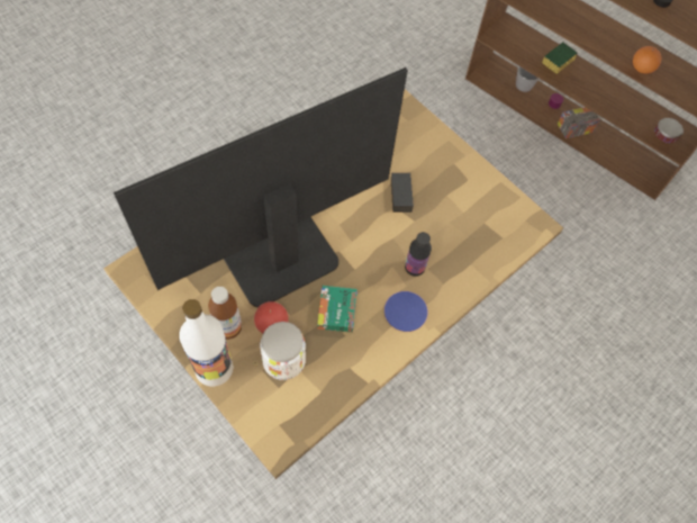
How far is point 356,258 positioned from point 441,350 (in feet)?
2.352

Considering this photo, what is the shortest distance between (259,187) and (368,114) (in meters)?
0.236

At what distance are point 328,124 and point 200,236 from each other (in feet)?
1.027

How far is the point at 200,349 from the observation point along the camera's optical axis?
3.993 ft

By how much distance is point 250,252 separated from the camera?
4.999 ft

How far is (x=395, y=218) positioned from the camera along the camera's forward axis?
159.6 cm

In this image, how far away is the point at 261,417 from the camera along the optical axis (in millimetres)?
1362

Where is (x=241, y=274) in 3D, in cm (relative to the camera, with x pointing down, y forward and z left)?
(2.9, 149.7, 23.2)

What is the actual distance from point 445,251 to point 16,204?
1527 mm

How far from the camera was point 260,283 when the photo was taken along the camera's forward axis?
1.489 meters

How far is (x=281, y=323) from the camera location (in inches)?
52.66

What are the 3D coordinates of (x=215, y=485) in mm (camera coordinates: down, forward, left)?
(623, 1920, 371)

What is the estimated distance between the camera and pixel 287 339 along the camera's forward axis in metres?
1.323

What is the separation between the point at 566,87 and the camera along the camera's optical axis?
2.406 metres

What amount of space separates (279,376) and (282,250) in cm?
25.8

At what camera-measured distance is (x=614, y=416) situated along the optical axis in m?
2.067

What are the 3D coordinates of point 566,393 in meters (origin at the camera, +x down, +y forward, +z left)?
(0.404, 2.095, -0.667)

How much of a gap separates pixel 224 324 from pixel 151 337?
0.837m
